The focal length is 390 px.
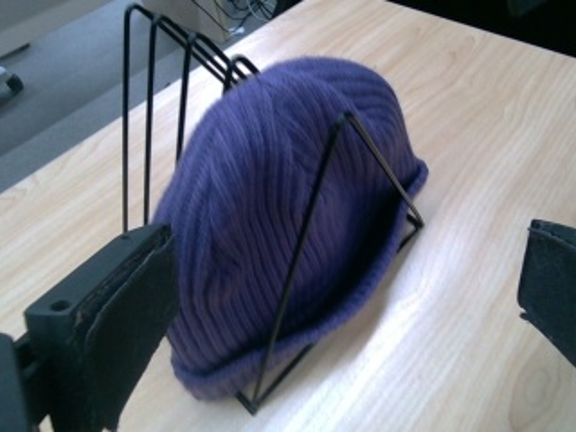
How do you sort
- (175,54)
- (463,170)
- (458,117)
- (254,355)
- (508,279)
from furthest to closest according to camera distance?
(175,54) > (458,117) > (463,170) > (508,279) > (254,355)

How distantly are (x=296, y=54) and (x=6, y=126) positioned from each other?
140.4 cm

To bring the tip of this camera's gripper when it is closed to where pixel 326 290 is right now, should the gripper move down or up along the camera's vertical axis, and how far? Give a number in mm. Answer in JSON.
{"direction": "down", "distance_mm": 45}

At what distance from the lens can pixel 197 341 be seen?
195 mm

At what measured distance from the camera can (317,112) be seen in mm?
166

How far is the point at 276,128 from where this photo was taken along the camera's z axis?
15.3 cm

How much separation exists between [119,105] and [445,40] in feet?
4.191

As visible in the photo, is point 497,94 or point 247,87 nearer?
point 247,87

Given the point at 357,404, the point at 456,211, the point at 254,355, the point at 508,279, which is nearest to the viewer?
the point at 254,355

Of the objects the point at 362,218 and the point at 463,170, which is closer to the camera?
the point at 362,218

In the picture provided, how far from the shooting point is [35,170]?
1300 mm

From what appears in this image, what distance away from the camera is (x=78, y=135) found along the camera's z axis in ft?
4.502

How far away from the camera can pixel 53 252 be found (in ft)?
1.154

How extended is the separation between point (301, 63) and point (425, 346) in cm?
20.3

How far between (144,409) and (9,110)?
1.638 metres

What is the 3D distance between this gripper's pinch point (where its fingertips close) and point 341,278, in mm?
172

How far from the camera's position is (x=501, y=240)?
30.2 centimetres

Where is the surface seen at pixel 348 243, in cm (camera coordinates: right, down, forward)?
(4.0, 1.8, 25.6)

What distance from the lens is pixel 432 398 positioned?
0.244 m

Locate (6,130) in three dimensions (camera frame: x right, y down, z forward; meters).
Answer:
(-1.004, -0.306, 1.434)

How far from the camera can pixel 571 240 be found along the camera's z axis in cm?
7.7

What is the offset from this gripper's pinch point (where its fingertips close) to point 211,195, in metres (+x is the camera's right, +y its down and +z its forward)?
(-0.044, -0.015, 0.038)

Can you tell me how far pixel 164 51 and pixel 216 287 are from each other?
168.6cm

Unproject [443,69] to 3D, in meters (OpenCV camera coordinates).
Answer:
(0.178, -0.167, 0.436)

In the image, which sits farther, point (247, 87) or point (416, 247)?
point (416, 247)

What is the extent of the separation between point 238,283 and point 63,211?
27.3cm

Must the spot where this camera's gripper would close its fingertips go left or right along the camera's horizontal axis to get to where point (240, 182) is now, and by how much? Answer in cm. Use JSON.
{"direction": "left", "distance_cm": 3.3}
